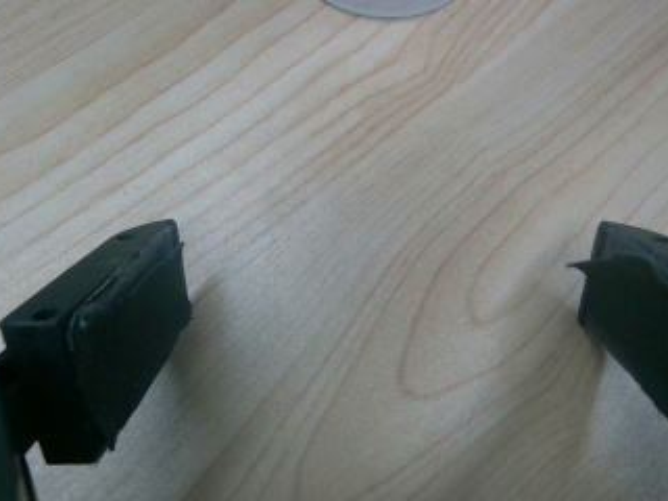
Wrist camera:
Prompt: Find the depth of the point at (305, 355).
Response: 95 millimeters.

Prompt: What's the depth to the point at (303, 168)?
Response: 114 millimeters.

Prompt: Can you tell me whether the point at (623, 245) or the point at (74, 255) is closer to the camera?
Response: The point at (623, 245).

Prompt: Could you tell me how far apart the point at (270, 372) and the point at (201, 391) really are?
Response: 14 millimeters.

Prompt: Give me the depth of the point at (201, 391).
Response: 93 millimeters.

